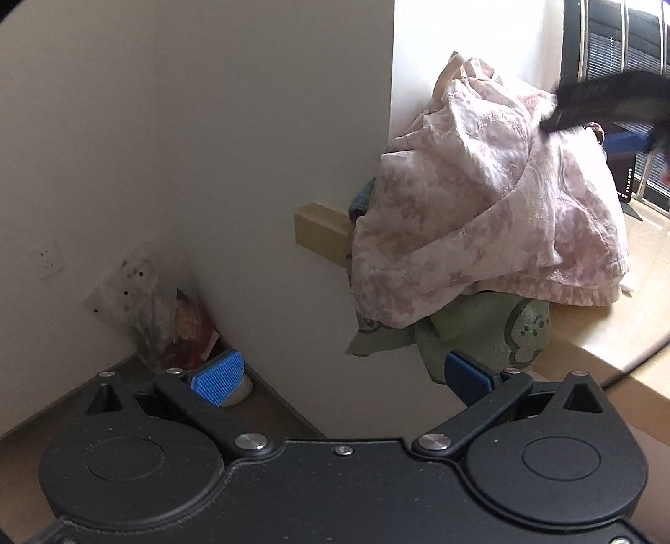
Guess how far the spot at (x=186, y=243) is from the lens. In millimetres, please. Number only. 840
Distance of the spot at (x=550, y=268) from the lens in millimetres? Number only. 197
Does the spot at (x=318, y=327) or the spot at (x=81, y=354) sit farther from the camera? spot at (x=81, y=354)
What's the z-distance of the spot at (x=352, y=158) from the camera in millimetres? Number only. 304
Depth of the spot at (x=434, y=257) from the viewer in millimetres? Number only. 194
